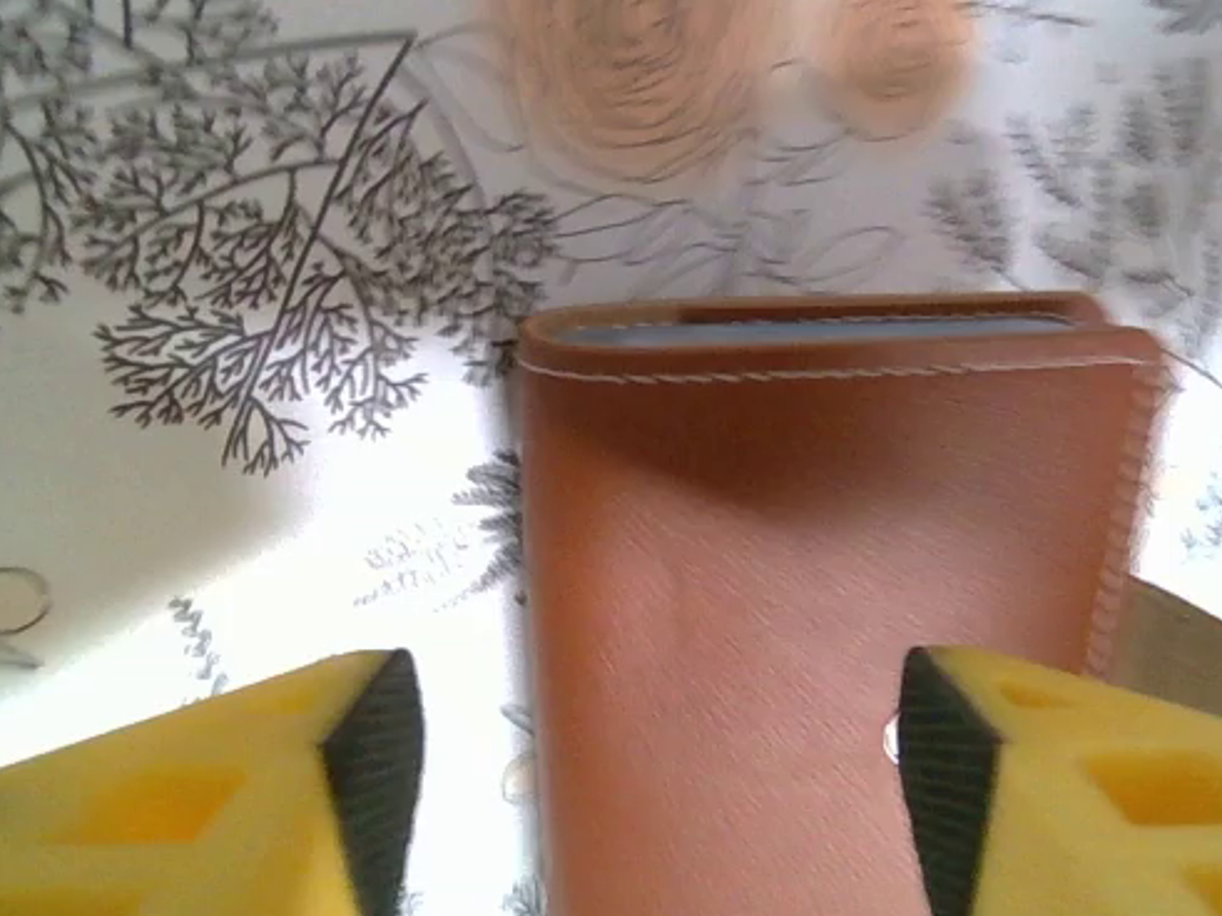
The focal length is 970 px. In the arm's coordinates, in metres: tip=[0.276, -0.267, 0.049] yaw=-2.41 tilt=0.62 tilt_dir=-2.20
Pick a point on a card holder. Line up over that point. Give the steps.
Card holder: pixel (785, 491)
Spot straight below the gripper: (547, 588)
Gap right in the image ≈ 0.022 m
Gap up in the image ≈ 0.011 m
Image right, in the arm's axes = (cos(yaw), sin(yaw)) = (cos(-2.41), sin(-2.41)) = (-0.744, -0.668)
Image up, in the arm's axes = (-sin(yaw), cos(yaw)) = (0.668, -0.744)
Move = gap right × image right + gap up × image up = 0.022 × (-0.744, -0.668) + 0.011 × (0.668, -0.744) = (-0.009, -0.023) m
New position = tip + move = (0.276, -0.267) + (-0.009, -0.023) = (0.267, -0.290) m
Length of the move = √((-0.009)² + (-0.023)²) = 0.025 m
Lined up already (within 0.02 m)? 0.025 ≥ 0.02, so no
